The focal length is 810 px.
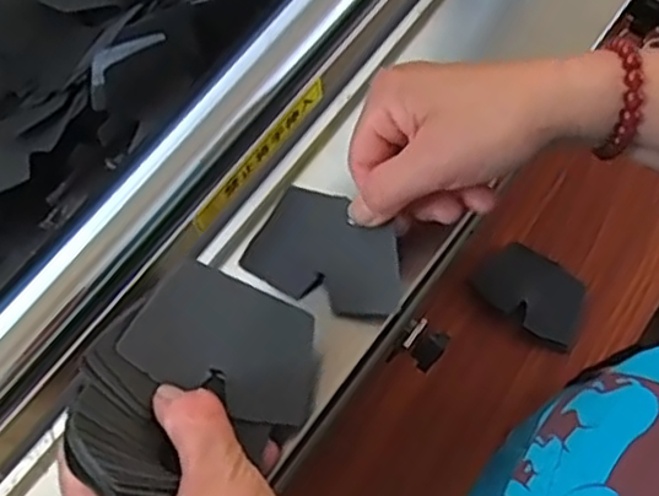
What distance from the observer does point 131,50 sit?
44.6cm

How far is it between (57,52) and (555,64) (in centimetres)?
32.3

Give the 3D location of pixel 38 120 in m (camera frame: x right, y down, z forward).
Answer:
(-0.170, -0.074, 0.478)

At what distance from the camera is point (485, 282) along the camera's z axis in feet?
1.953

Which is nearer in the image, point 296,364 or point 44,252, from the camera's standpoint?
point 296,364

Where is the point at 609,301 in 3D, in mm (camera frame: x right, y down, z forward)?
(209, 40, 600)

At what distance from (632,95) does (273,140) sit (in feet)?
0.575

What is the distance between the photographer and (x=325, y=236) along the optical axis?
40.6cm

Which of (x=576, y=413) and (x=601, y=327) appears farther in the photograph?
(x=601, y=327)

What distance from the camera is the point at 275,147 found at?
16.32 inches

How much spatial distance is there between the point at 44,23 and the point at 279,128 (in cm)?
20.6

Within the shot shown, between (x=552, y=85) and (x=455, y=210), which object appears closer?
(x=552, y=85)

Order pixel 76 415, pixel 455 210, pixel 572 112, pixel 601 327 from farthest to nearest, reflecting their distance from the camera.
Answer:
pixel 601 327, pixel 455 210, pixel 572 112, pixel 76 415

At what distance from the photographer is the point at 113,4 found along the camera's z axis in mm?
524

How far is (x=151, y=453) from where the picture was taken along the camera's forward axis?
31.5 centimetres

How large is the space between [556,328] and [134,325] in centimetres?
35.1

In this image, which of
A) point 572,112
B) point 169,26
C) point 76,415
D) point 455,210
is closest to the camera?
point 76,415

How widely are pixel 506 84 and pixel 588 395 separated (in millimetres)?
134

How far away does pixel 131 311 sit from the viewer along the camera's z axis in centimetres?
34.2

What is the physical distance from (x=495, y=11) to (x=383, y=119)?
0.162 m

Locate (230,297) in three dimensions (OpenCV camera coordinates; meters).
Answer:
(-0.043, 0.022, 0.354)

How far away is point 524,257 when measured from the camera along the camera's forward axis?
23.81 inches

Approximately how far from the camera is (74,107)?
0.460 meters
